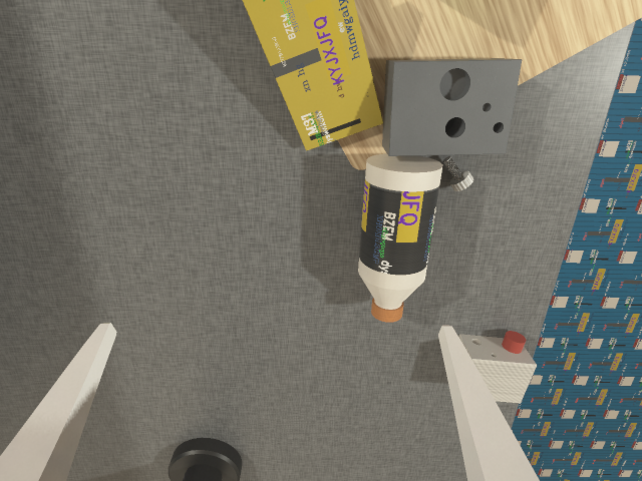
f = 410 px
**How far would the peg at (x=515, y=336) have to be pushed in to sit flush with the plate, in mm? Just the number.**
14

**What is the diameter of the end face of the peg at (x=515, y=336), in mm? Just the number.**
20

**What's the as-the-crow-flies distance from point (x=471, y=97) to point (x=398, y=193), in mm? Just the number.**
90

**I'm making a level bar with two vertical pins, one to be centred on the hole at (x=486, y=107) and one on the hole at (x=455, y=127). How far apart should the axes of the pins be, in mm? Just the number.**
26

